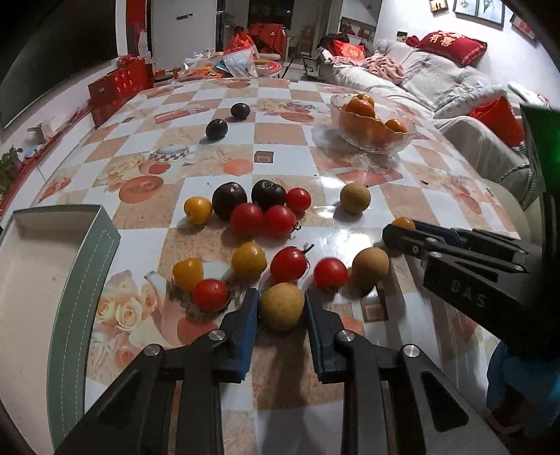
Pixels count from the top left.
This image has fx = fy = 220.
Measured across, the yellow-brown fruit comes to 0.023 meters.
Relative to the camera, the worktop sits at a depth of 0.087 meters.
The distance from the camera to the yellow-brown fruit is 0.104 meters.
